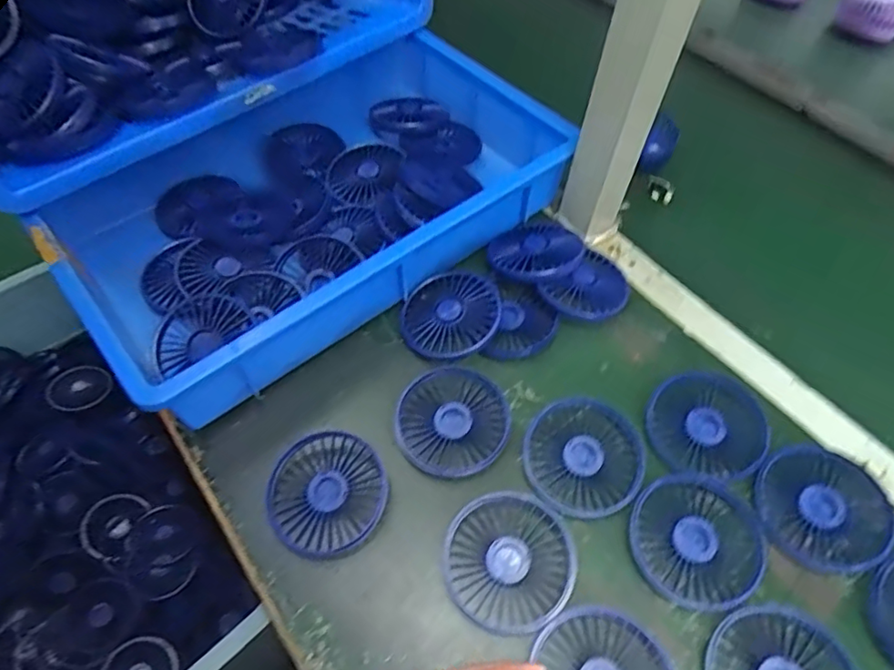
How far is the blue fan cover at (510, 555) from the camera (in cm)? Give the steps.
Edges: (509, 491), (509, 635)
Actual size ≈ 9.9 cm
Size in the image = 635 - 491 = 144 px
Focal length ≈ 580 px
Distance from the camera = focal length × actual size / size in the image = 580 × 9.9 / 144 = 39.9 cm
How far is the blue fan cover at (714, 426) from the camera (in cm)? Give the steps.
Edges: (644, 426), (769, 426)
Actual size ≈ 9.8 cm
Size in the image = 769 - 644 = 125 px
Distance from the camera = focal length × actual size / size in the image = 580 × 9.8 / 125 = 45.5 cm
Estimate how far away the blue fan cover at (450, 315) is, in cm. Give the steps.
Edges: (400, 315), (501, 315)
Actual size ≈ 8.9 cm
Size in the image = 501 - 400 = 101 px
Distance from the camera = focal length × actual size / size in the image = 580 × 8.9 / 101 = 51.1 cm
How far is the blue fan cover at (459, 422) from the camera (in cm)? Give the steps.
Edges: (394, 422), (511, 422)
Actual size ≈ 9.3 cm
Size in the image = 511 - 394 = 117 px
Distance from the camera = focal length × actual size / size in the image = 580 × 9.3 / 117 = 46.1 cm
